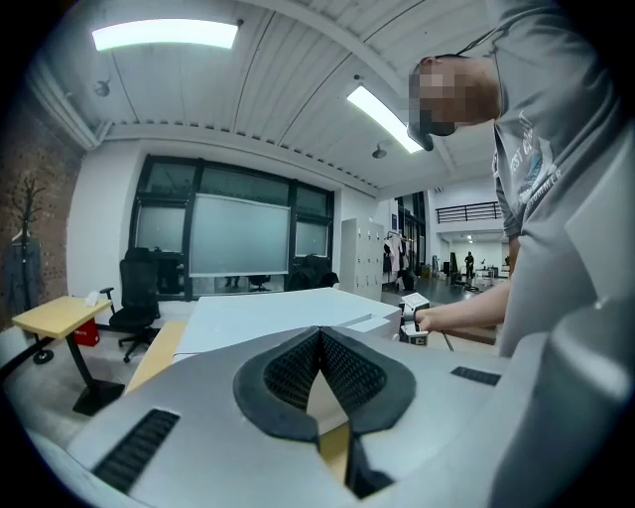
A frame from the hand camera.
sensor-to-white box at column 268, row 317 distance: 0.27 m
the spot at column 242, row 252 range from camera: 2.37 m
the spot at column 339, row 177 z distance from camera: 2.94 m
closest between the spot at column 320, row 190 and the spot at column 340, row 156: the spot at column 340, row 156
real distance the spot at column 292, row 118 to the white box at column 268, row 317: 2.36 m
